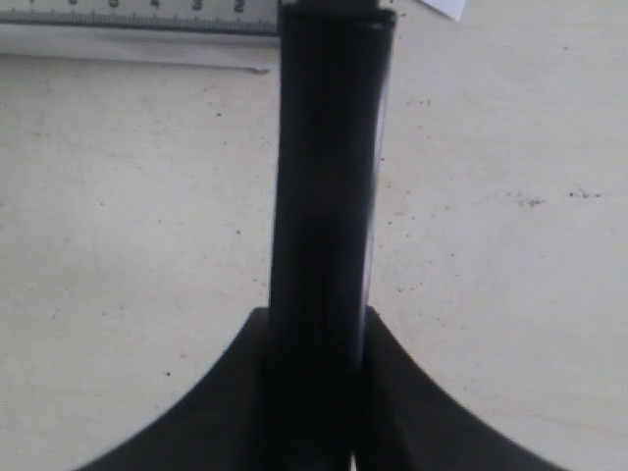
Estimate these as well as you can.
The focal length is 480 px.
For this image, is the spot at [235, 221] less than 6 cm away from the camera? No
Along the viewing direction, how far away is the spot at [343, 99] in cm? ~7.5 cm
the spot at [188, 220] further than 10 cm from cam Yes
7 cm: is the spot at [405, 237] farther than that from the camera? Yes
What's the depth to the spot at [210, 92] in cm? ~15.0 cm
How far would I have to move to get from the spot at [210, 92] to the spot at [512, 208] in a straight line in cm? ~9.9 cm
Check whether the distance from the camera to the spot at [51, 120] is below 9.6 cm. No
Roughly how far is the spot at [405, 237] from the spot at [188, 220] in the actual scene in cm? ~6.9 cm
